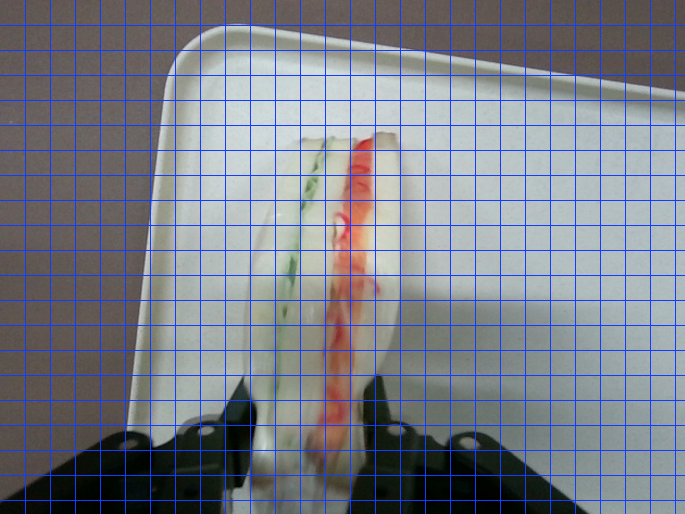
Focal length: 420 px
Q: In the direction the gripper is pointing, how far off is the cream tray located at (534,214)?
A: Something like 2.0 in.
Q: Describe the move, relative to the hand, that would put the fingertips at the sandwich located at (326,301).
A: You'd move 0.2 in right, 1.8 in up and 1.2 in back.
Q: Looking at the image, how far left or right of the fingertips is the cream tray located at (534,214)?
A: 4.1 in right to line up with the cream tray located at (534,214).
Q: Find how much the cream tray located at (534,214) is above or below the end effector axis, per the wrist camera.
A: Nudge it 2.7 in up.
